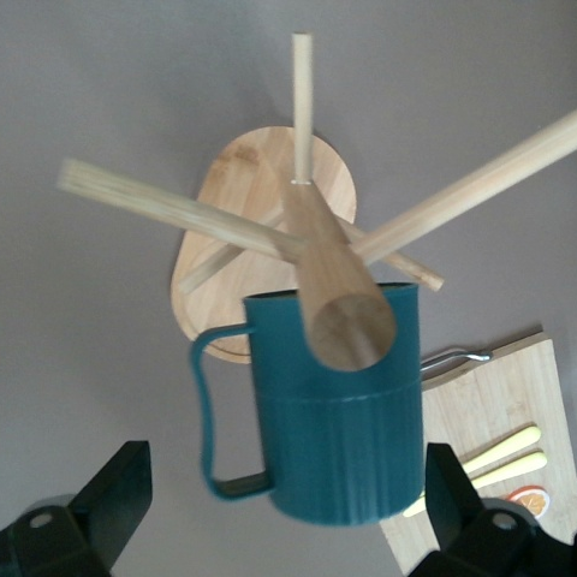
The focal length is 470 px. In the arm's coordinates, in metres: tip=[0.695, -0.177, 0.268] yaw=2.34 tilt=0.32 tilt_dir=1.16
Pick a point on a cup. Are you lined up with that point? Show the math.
Cup: pixel (341, 433)
Going straight down, the gripper lands at: (284, 433)
Gap right in the image ~ 0.021 m
Gap up in the image ~ 0.006 m
Image right, in the arm's axes = (cos(yaw), sin(yaw)) = (cos(2.34), sin(2.34)) = (-0.696, 0.718)
Image up, in the arm's axes = (-sin(yaw), cos(yaw)) = (-0.718, -0.696)
Move = gap right * image right + gap up * image up = 0.021 * (-0.696, 0.718) + 0.006 * (-0.718, -0.696) = (-0.019, 0.011) m
New position = tip + move = (0.695, -0.177) + (-0.019, 0.011) = (0.676, -0.166) m
Length of the move = sqrt((-0.019)**2 + 0.011**2) = 0.022 m
Lined up (within 0.02 m)? 0.022 >= 0.02, so no
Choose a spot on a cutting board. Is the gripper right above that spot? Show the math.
Cutting board: pixel (477, 403)
Going straight down, the gripper lands at: (284, 433)
Gap right in the image ~ 0.209 m
Gap up in the image ~ -0.171 m (measured parallel to the ground, though from here the point appears above the landing spot)
Image right, in the arm's axes = (cos(yaw), sin(yaw)) = (cos(2.34), sin(2.34)) = (-0.696, 0.718)
Image up, in the arm's axes = (-sin(yaw), cos(yaw)) = (-0.718, -0.696)
Move = gap right * image right + gap up * image up = 0.209 * (-0.696, 0.718) + (-0.171) * (-0.718, -0.696) = (-0.023, 0.269) m
New position = tip + move = (0.695, -0.177) + (-0.023, 0.269) = (0.672, 0.092) m
Length of the move = sqrt((-0.023)**2 + 0.269**2) = 0.270 m
Lined up (within 0.02 m)? 0.270 >= 0.02, so no
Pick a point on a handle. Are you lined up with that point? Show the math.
Handle: pixel (250, 486)
Going straight down, the gripper lands at: (284, 433)
Gap right in the image ~ -0.016 m
Gap up in the image ~ -0.029 m
Image right, in the arm's axes = (cos(yaw), sin(yaw)) = (cos(2.34), sin(2.34)) = (-0.696, 0.718)
Image up, in the arm's axes = (-sin(yaw), cos(yaw)) = (-0.718, -0.696)
Move = gap right * image right + gap up * image up = -0.016 * (-0.696, 0.718) + (-0.029) * (-0.718, -0.696) = (0.032, 0.009) m
New position = tip + move = (0.695, -0.177) + (0.032, 0.009) = (0.727, -0.168) m
Length of the move = sqrt(0.032**2 + 0.009**2) = 0.033 m
Lined up (within 0.02 m)? 0.033 >= 0.02, so no
